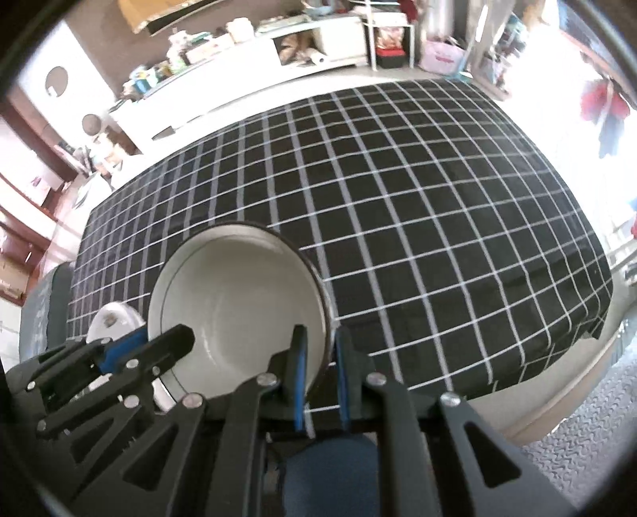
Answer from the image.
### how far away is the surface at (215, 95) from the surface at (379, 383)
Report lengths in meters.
1.500 m.

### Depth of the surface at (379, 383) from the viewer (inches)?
3.0 in.

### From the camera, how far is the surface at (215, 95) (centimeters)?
100.6 cm.

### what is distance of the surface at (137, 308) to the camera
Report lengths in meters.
0.272 m.

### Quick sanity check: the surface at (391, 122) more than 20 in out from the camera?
No.

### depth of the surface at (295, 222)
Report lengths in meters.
0.273 m.

